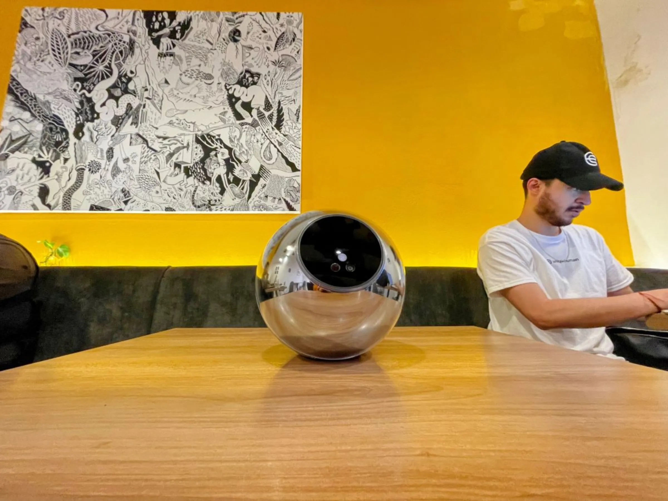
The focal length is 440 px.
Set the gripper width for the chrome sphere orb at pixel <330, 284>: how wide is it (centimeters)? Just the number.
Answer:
20.8
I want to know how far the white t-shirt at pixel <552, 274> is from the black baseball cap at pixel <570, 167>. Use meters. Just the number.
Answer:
0.286
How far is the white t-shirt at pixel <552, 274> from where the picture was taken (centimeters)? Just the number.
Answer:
113.6
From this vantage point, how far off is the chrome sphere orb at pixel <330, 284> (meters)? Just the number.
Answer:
0.596
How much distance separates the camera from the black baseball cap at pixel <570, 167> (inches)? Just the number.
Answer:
45.5
